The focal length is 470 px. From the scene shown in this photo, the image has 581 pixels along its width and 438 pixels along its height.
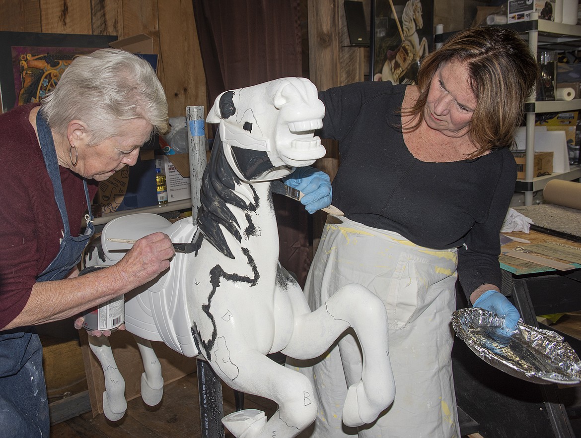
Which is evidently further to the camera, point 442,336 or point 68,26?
point 68,26

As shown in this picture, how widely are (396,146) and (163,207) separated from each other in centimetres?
137

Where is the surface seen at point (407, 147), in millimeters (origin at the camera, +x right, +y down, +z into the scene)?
(344, -212, 1398)

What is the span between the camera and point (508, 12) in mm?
2838

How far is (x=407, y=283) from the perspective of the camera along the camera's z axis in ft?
4.57

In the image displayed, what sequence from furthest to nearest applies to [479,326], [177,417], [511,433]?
1. [177,417]
2. [511,433]
3. [479,326]

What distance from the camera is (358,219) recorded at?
1.44 meters

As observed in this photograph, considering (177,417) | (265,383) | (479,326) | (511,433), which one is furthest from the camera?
(177,417)

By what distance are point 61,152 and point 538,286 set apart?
1.80 m

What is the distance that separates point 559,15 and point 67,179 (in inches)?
122

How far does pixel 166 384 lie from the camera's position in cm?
266

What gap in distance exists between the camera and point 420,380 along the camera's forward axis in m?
1.42

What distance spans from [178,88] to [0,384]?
175 cm

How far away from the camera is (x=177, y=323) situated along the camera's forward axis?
119 centimetres

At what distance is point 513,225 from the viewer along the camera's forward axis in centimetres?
235

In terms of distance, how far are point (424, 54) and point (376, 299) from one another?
234 centimetres

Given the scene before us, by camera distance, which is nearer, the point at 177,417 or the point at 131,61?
the point at 131,61

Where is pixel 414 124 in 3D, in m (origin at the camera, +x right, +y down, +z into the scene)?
(0.37, -0.28, 1.41)

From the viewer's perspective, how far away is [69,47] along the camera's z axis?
213cm

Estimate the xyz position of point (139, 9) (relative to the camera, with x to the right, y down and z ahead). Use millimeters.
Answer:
(-748, -1039, 2350)

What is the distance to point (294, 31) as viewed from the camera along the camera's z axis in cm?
220

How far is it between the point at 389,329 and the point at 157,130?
869 millimetres

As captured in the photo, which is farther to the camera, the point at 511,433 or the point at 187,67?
the point at 187,67
